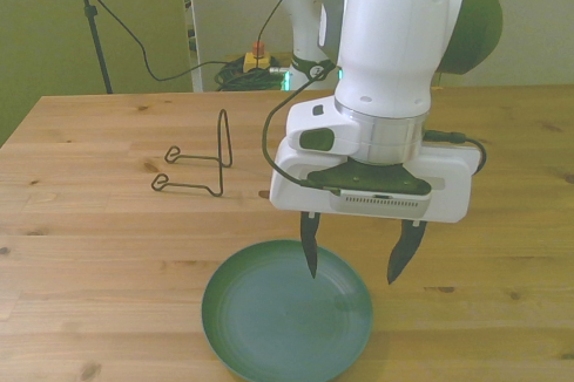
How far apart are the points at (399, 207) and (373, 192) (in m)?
0.032
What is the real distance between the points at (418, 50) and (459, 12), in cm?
11.0
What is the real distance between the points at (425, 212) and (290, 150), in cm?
15.1
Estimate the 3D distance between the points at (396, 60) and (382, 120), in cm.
5.4
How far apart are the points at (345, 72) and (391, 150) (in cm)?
8.0
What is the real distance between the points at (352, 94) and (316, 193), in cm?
11.6
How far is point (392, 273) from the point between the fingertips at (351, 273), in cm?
4.6
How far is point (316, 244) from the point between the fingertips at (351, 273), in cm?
6.6
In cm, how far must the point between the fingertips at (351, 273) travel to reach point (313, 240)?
7.1
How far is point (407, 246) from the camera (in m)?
0.485
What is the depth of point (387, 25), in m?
0.358
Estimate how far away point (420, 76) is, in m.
0.376
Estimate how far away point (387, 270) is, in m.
0.520
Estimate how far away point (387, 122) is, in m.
0.390
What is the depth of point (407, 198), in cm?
45.1
